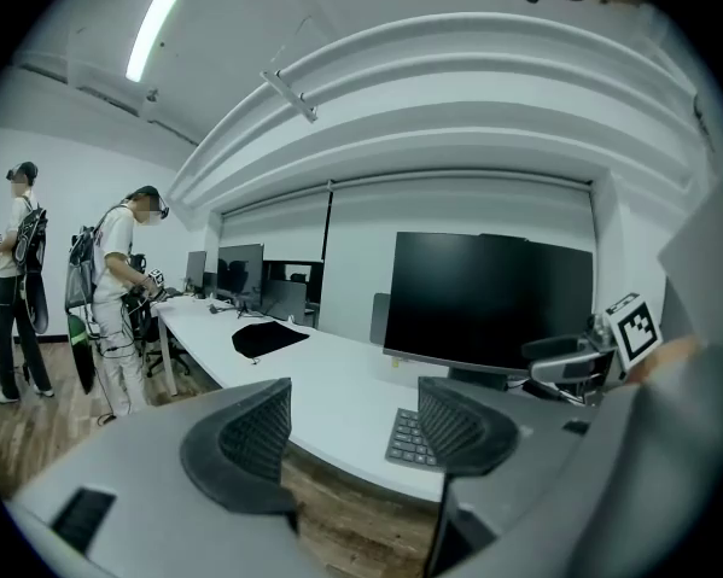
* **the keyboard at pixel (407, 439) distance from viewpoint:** 279 mm
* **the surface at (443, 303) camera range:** 419 mm
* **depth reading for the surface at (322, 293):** 1304 mm
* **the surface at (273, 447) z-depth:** 63 mm
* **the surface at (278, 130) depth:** 1182 mm
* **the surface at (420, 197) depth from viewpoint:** 1037 mm
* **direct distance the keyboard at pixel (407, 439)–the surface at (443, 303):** 305 mm
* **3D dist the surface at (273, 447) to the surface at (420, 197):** 1236 mm
